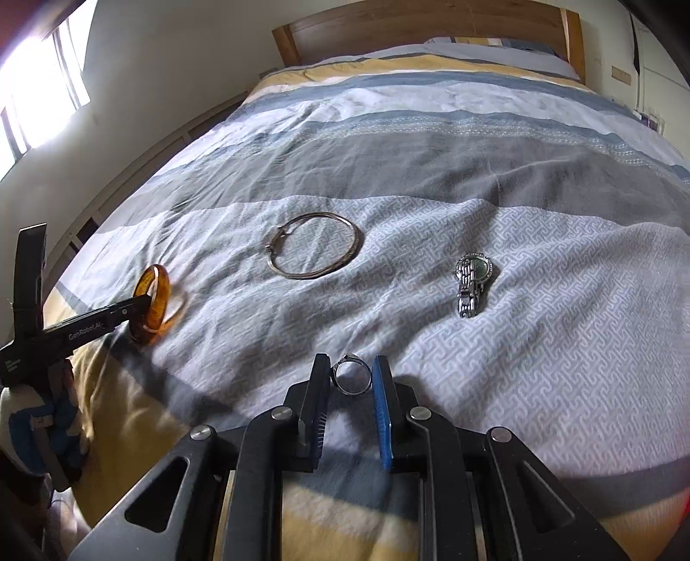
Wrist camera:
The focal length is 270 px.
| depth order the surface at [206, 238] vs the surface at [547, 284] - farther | The surface at [206, 238]. |
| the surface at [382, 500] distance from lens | 85 mm. |
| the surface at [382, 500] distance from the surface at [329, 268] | 136 mm. |
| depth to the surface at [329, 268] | 172 mm. |
